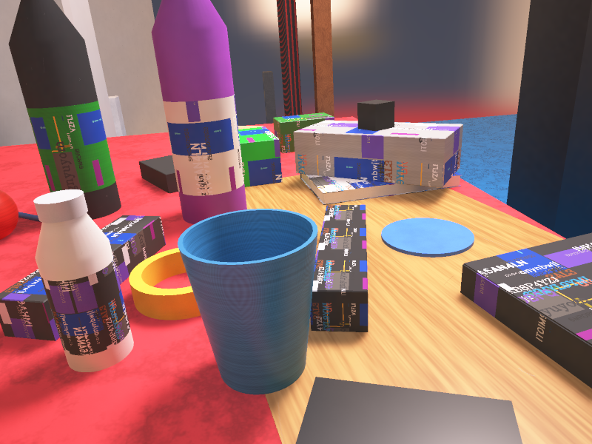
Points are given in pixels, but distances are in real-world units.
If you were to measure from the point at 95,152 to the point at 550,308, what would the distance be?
1.835ft

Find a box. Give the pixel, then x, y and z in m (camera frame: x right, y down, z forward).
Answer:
(380, 152), at (0.119, -0.098, 0.622)

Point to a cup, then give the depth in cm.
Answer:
(254,293), 24.7 cm

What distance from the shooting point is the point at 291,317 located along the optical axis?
26.7 centimetres

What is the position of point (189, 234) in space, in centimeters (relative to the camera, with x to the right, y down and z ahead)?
(-6.9, 0.8, 28.7)

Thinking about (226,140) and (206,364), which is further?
(226,140)

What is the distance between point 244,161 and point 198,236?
420 millimetres

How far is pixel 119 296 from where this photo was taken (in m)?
0.323

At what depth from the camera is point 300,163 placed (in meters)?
0.697

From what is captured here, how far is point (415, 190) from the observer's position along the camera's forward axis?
0.639 metres

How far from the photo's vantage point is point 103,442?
26.0 centimetres

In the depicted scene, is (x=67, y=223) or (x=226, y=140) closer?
(x=67, y=223)

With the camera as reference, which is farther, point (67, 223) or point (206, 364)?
point (206, 364)

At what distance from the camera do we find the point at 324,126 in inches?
27.78

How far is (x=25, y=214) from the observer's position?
63.6 cm

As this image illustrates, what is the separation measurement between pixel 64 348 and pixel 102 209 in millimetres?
344

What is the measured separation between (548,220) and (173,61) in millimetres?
1421

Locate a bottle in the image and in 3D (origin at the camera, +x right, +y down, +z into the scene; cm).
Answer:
(81, 283), at (-14.3, 4.1, 29.5)

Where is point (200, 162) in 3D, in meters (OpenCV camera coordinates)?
(-0.116, -0.073, 0.541)

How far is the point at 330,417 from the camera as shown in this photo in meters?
0.227
